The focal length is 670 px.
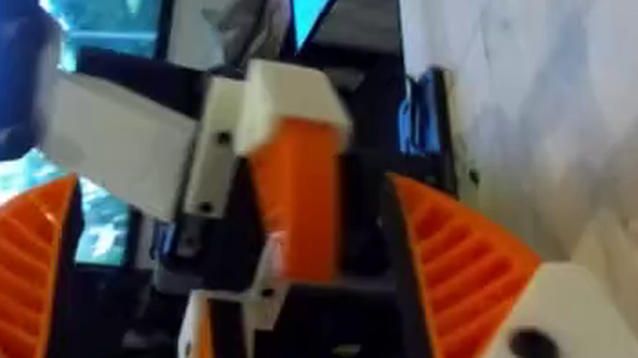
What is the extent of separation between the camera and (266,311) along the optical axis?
365 millimetres

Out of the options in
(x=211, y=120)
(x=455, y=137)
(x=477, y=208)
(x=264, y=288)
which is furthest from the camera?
(x=455, y=137)

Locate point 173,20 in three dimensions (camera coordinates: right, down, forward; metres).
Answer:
(-0.581, -0.633, 2.595)

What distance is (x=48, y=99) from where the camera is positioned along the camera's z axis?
0.343 m

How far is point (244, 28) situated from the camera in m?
2.087

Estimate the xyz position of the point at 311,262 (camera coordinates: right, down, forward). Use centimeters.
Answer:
(-0.3, 2.9, 23.1)

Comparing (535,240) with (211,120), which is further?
(535,240)

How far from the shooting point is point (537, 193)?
0.394 m

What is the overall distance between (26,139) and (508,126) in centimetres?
28.8

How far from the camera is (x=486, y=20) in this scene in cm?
47.4

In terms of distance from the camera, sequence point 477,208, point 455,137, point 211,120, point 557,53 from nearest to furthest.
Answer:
point 211,120 → point 557,53 → point 477,208 → point 455,137

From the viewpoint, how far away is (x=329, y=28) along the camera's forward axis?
2763 millimetres

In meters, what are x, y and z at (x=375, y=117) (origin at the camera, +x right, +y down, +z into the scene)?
(0.154, -0.175, 1.913)

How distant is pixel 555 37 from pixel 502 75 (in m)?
0.057

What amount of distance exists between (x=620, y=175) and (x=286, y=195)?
174 millimetres

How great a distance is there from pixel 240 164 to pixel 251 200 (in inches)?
0.84

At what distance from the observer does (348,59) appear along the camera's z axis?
2.457 metres

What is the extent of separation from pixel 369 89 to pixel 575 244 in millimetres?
1683

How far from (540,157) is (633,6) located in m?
0.097

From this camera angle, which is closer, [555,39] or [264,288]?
[264,288]

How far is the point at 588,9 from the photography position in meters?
0.362

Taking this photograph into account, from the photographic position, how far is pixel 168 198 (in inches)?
13.48

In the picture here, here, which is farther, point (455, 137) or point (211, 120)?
point (455, 137)
